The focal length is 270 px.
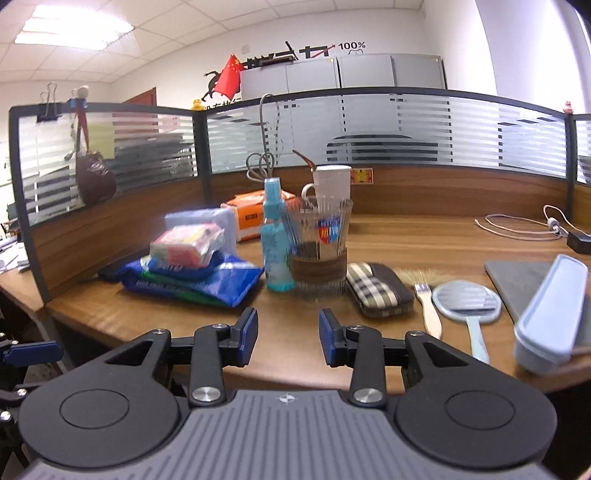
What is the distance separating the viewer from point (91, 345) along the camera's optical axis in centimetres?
41.0

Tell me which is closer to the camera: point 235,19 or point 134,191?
point 134,191

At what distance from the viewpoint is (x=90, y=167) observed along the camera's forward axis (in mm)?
415

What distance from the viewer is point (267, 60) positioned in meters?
2.345

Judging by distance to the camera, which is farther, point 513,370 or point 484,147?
point 484,147

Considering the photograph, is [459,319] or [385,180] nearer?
[459,319]

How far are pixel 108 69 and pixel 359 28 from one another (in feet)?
10.614

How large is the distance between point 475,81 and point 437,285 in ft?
6.994

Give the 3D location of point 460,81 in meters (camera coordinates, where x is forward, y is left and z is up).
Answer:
(1.763, -1.499, 1.450)

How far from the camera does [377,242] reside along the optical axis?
542 millimetres

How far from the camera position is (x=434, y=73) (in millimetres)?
2085

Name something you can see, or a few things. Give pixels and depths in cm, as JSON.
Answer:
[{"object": "blue wipes pack", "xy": [192, 277], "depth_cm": 35.6}, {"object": "blue spray bottle", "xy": [275, 240], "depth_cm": 35.4}]

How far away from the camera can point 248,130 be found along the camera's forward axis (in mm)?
797

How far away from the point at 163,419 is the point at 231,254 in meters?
0.409

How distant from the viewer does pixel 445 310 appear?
0.931ft

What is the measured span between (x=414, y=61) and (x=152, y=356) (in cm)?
302.7

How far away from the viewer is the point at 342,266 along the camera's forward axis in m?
0.337

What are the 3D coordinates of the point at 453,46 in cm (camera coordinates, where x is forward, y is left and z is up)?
(165.8, -146.2, 178.5)
